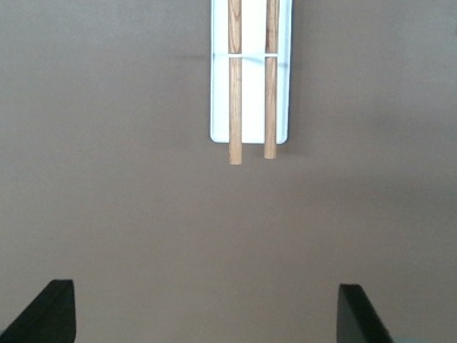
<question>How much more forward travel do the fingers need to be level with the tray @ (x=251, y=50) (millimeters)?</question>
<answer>389 mm</answer>
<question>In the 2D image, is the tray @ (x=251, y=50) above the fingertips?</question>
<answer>yes</answer>
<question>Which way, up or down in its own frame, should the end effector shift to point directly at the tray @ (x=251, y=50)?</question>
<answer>up</answer>
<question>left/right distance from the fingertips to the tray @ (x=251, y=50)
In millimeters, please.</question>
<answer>30 mm right</answer>
